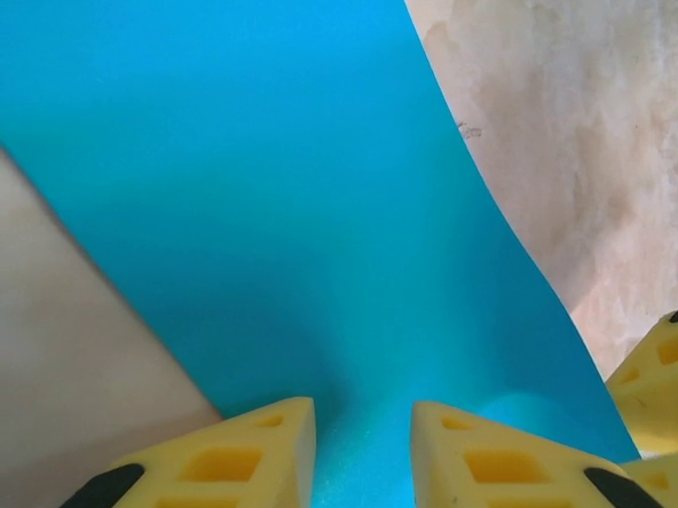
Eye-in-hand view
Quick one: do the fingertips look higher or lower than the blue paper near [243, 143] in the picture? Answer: lower
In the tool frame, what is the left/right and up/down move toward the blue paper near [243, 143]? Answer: left 0.9 in / up 2.1 in
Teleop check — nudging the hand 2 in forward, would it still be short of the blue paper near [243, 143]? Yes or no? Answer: no
